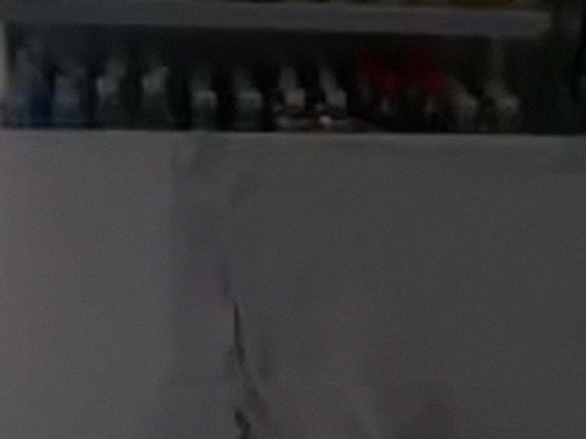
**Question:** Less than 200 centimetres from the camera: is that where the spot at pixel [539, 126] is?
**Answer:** yes

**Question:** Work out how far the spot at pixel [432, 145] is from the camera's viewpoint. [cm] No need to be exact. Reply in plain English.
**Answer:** I'd say 66 centimetres.

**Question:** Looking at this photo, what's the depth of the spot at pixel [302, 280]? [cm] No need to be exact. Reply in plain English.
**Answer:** Around 47 centimetres.

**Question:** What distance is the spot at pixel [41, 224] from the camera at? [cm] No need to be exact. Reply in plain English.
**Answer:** Roughly 52 centimetres from the viewpoint.

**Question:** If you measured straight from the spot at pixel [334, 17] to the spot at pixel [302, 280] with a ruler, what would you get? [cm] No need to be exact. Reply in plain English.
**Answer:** Roughly 96 centimetres.

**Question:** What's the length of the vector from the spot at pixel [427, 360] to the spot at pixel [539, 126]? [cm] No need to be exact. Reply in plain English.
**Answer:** Somewhere around 118 centimetres.

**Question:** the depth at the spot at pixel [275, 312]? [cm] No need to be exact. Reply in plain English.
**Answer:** 44 centimetres from the camera.

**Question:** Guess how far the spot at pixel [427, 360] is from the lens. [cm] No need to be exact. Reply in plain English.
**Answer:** Somewhere near 41 centimetres.

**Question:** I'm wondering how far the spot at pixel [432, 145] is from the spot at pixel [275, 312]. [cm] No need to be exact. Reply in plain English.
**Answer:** Around 27 centimetres, point to point.

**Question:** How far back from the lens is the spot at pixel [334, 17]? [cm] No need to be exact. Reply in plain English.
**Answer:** Somewhere near 137 centimetres.

